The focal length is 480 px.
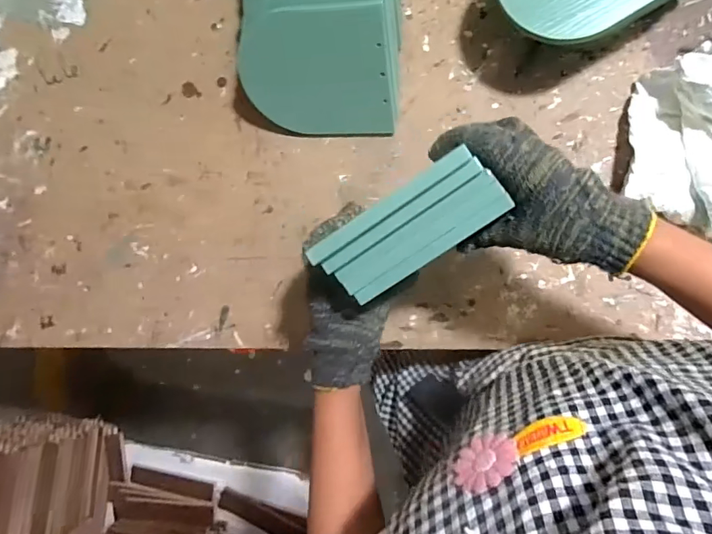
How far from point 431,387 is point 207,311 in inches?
11.66

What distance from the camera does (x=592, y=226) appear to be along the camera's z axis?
32.6cm

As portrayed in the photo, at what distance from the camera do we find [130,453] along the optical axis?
4.813 ft

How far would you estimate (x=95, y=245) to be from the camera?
2.196 feet

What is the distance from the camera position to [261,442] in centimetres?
165.9

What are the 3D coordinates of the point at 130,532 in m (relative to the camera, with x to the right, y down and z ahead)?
(-0.603, 0.711, 1.408)

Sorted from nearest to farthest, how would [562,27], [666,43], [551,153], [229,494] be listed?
[551,153] < [562,27] < [666,43] < [229,494]

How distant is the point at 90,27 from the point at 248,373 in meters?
1.21

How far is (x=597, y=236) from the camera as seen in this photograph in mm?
326

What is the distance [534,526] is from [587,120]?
44.5 cm

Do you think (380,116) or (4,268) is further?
(4,268)

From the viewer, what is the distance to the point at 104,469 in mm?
1517

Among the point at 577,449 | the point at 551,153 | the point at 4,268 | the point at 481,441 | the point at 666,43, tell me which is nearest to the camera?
the point at 577,449

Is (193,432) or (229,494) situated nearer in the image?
(229,494)

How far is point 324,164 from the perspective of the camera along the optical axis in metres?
0.59

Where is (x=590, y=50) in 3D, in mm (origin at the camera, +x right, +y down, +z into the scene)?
(271, -250, 512)

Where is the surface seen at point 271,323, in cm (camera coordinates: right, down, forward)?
(-10.1, 6.6, 59.9)

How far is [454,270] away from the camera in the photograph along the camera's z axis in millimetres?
546

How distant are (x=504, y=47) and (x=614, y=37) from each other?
12.4 cm

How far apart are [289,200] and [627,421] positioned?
0.45 m

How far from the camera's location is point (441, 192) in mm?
361

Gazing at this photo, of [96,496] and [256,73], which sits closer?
[256,73]

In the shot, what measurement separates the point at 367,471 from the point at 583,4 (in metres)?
0.50
